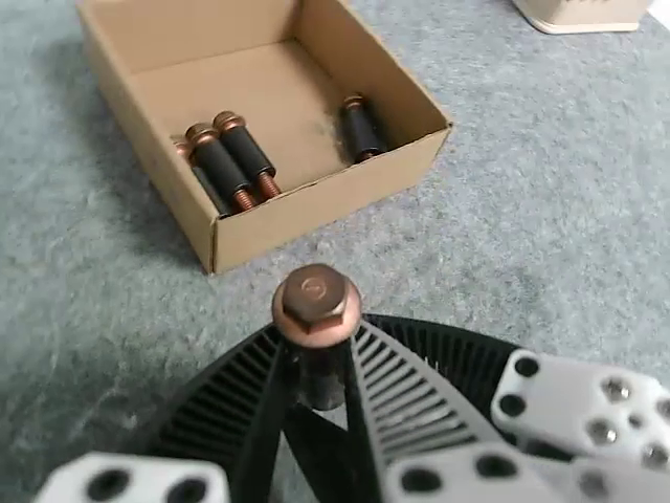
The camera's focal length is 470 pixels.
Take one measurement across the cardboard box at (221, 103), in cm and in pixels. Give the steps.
Physical size ≈ 15.8 cm
Opposite edges: (132, 144), (373, 35)
Apparent size = √((373 - 132)² + (144 - 35)²) = 265 px
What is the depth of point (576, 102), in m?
0.398
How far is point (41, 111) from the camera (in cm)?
27.0
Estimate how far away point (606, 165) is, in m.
0.362
